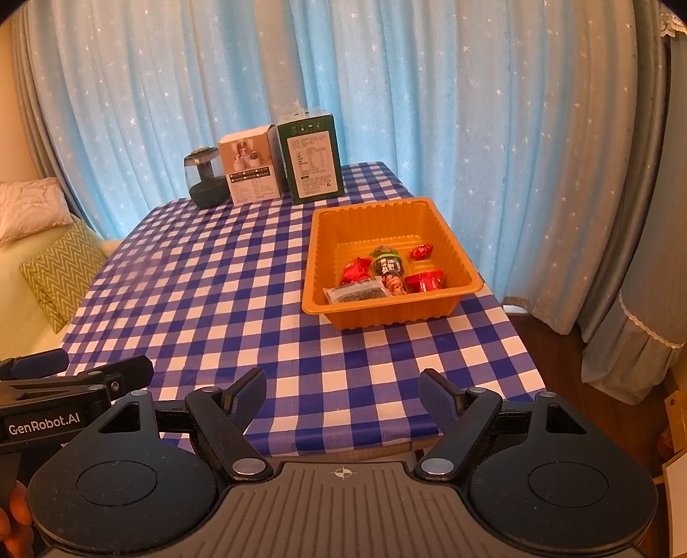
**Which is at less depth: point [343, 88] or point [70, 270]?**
Point [343, 88] is closer.

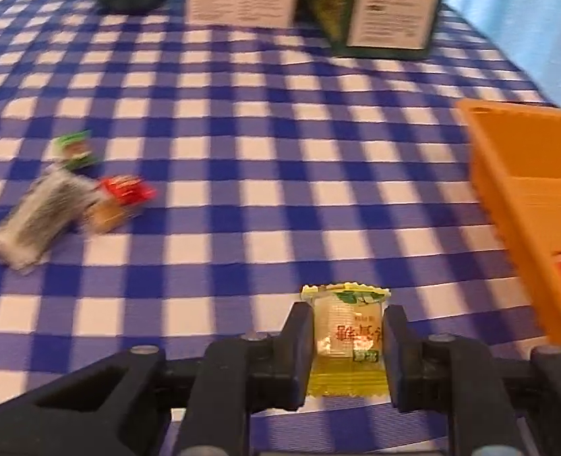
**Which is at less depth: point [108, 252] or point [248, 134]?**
Point [108, 252] is closer.

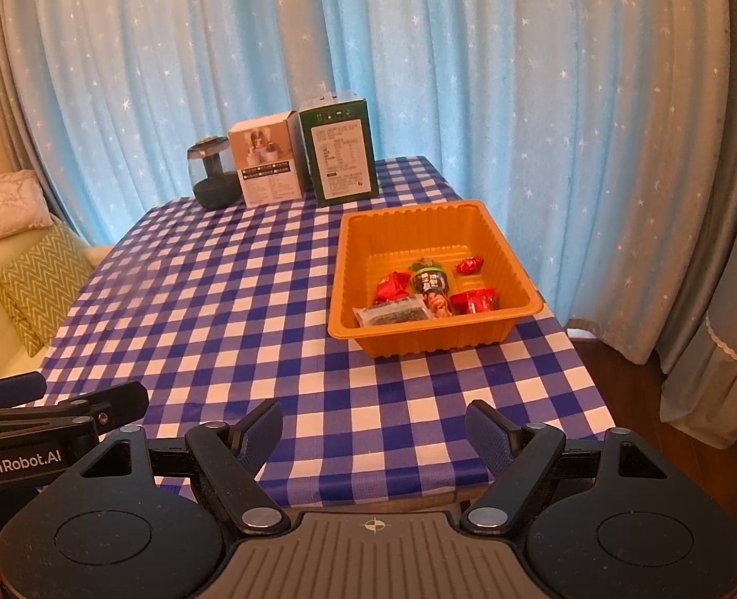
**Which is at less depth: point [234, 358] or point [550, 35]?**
Point [234, 358] is closer.

